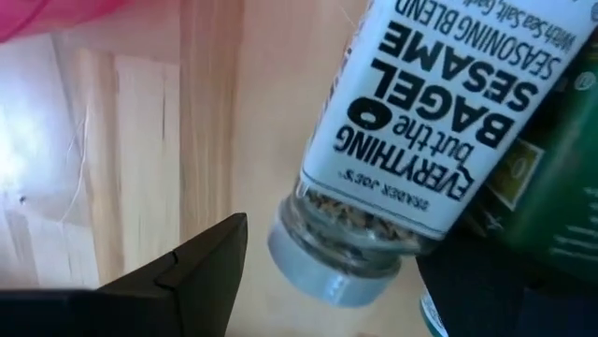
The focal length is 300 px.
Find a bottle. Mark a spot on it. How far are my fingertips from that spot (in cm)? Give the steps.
Where the fingertips would meet: pixel (329, 224), depth: about 11.0 cm
Bottle: pixel (453, 65), depth: about 5.9 cm
Forward = object depth - fingertip depth = 5.9 - 11.0 = -5.1 cm
Right of the fingertips: about 2.0 cm
Down from the fingertips: about -4.0 cm
Straight-line distance = sqrt(forward^2 + right^2 + down^2) = sqrt((-5.1)^2 + 2.0^2 + (-4.0)^2) = 6.8 cm
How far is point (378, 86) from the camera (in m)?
0.062
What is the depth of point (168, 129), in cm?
12.0
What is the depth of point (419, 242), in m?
0.075
